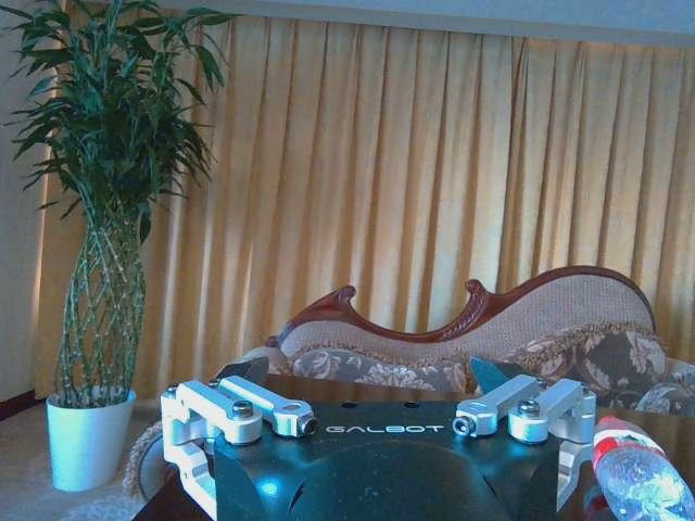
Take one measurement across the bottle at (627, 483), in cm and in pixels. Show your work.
True size ≈ 6.8 cm
Edges: (606, 499), (665, 457)
Size in pixels = √((665 - 606)² + (499 - 457)²) = 72 px
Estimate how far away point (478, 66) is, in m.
2.404
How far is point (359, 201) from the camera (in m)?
2.436
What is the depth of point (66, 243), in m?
2.446
